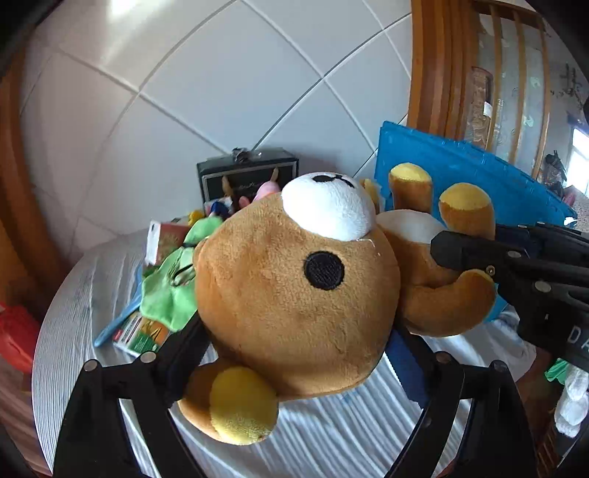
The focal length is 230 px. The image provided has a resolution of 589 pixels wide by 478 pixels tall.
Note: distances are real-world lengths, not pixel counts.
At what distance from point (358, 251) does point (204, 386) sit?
0.082 m

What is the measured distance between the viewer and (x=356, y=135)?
81.5cm

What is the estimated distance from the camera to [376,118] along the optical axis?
80.4 cm

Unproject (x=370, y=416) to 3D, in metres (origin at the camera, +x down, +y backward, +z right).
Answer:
(0.252, -0.257, 0.115)

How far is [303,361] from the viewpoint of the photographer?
3.07 inches

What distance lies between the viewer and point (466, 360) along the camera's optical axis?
0.994 ft

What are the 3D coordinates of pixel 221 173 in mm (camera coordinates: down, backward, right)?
(-193, -536, -184)

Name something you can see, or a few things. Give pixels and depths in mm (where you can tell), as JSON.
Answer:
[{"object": "table", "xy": [74, 331]}, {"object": "green-and-orange carton", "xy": [141, 332], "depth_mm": 317}, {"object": "blue stick", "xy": [117, 324], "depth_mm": 335}]

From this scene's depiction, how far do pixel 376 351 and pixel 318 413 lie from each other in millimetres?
271

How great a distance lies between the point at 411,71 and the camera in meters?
0.706

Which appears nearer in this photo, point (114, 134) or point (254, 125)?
point (114, 134)

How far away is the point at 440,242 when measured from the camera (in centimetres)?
9.7

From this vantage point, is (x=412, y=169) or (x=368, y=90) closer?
(x=412, y=169)

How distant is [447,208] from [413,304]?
0.170 ft

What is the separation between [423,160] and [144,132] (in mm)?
738

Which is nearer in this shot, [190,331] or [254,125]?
[190,331]

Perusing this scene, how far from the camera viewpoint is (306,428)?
24.9 centimetres

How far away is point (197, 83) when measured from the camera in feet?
1.546
